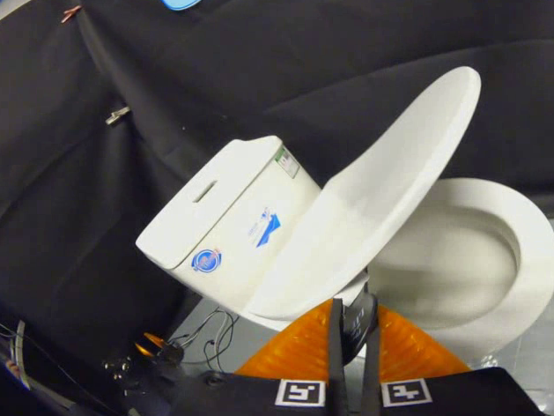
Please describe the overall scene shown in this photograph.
A white toilet with its lid raised appears tilted in the view, standing in front of a black fabric backdrop. Orange gripper fingers and black-and-white square markers are visible at the bottom of the image. Some thin cables lie on the floor near the base of the toilet.
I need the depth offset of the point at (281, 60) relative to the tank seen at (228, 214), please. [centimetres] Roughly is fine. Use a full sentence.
The offset in depth of the point at (281, 60) relative to the tank seen at (228, 214) is 17 cm.
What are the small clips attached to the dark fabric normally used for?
They are normally used to hold fabric or other light items in place.
